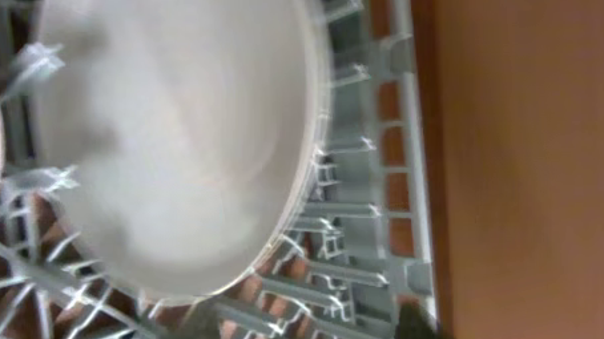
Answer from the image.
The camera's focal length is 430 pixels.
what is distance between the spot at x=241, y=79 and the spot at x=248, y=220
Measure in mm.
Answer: 62 mm or so.
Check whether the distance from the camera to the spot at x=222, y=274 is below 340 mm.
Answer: yes
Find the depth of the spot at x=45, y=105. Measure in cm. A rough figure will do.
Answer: Estimated at 25 cm.
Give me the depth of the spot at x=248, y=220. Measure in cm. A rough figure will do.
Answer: Looks like 19 cm.
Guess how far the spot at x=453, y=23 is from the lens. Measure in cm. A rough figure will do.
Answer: 56 cm or so.
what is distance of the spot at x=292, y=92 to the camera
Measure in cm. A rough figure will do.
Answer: 17 cm from the camera.
